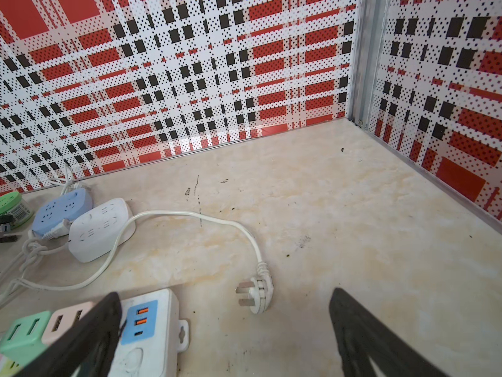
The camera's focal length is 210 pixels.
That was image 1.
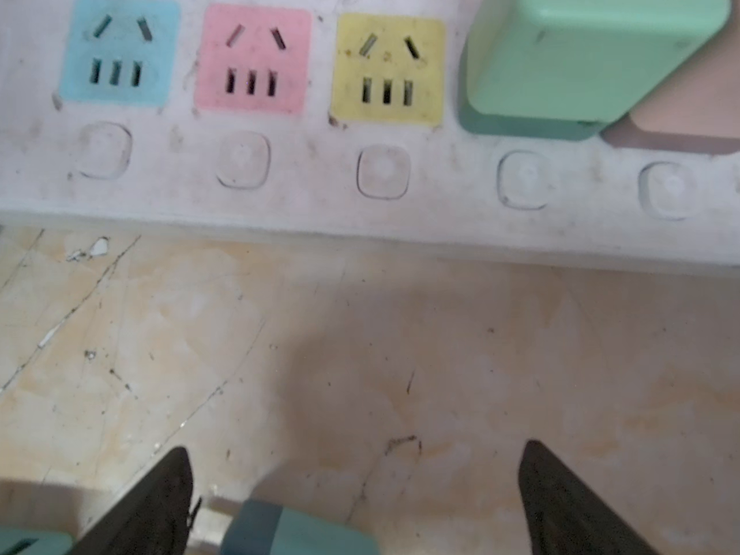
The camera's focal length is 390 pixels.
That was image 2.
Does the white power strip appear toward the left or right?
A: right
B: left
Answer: B
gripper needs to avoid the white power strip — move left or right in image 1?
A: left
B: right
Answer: B
